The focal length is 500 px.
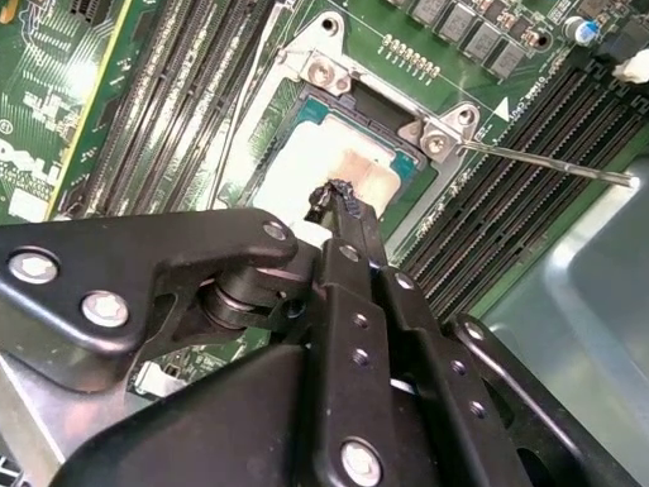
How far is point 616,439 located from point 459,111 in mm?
114

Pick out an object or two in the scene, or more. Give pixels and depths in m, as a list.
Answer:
- cpu [314, 165]: 0.178 m

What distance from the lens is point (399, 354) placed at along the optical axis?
109 mm

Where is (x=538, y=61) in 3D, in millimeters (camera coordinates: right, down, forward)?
(71, -61, 170)

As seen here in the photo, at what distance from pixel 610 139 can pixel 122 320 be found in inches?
6.94

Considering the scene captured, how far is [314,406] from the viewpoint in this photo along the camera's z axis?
0.232 ft

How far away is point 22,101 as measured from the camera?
0.173m

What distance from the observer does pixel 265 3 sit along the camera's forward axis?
0.159m

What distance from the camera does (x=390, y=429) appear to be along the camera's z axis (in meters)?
0.072

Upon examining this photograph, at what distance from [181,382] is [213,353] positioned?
0.023 metres

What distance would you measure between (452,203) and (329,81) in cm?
6.6

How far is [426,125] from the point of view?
175 millimetres

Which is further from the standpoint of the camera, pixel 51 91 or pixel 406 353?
pixel 51 91

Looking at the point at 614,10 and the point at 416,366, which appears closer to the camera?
the point at 416,366

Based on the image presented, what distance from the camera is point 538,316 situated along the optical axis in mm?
196

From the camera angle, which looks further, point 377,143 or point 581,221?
point 581,221

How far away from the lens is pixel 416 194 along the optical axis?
0.191 meters

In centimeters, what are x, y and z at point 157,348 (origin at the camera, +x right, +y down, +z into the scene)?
(-3.4, 2.2, 10.1)
